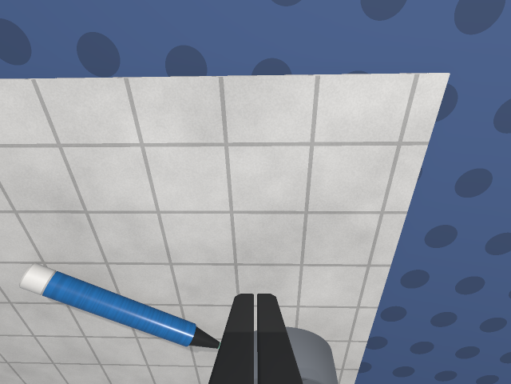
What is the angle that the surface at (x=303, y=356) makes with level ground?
~89 deg

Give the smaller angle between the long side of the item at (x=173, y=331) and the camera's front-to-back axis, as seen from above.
~60 deg

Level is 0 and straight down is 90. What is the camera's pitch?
~56 deg

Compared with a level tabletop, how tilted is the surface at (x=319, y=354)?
~89 deg

